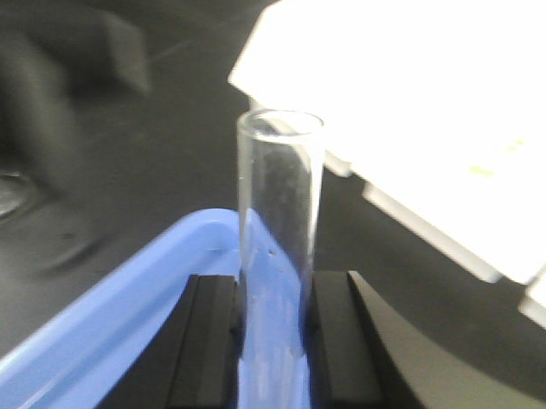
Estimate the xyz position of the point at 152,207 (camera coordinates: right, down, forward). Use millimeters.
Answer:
(-116, 3, 415)

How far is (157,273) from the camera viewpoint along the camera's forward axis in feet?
1.133

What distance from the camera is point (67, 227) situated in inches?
15.50

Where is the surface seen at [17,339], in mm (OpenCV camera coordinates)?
(-194, 102, 331)

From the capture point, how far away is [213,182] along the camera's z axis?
0.438m

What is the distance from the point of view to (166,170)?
44.3 centimetres

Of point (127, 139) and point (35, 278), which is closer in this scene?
point (35, 278)

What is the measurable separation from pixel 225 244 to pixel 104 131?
0.701ft

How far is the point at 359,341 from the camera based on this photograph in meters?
0.085

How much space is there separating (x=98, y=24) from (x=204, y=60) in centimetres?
41.9

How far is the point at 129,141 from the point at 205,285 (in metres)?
0.400

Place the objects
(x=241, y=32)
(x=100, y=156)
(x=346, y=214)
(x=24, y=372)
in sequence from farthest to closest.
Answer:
(x=241, y=32)
(x=100, y=156)
(x=346, y=214)
(x=24, y=372)

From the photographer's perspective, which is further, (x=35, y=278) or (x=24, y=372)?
(x=35, y=278)

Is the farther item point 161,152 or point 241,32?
point 241,32

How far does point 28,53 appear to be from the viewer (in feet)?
0.489

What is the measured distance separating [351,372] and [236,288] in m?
0.034

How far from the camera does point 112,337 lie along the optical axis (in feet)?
1.077

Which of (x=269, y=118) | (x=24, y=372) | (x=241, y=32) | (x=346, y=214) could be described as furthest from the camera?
(x=241, y=32)

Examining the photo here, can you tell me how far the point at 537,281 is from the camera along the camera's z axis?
308 mm

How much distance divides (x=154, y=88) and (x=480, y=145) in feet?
1.210

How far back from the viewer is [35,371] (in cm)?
29.5

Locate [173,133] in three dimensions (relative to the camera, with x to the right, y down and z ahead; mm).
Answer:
(-111, -79, 477)

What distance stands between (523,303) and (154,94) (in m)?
0.440
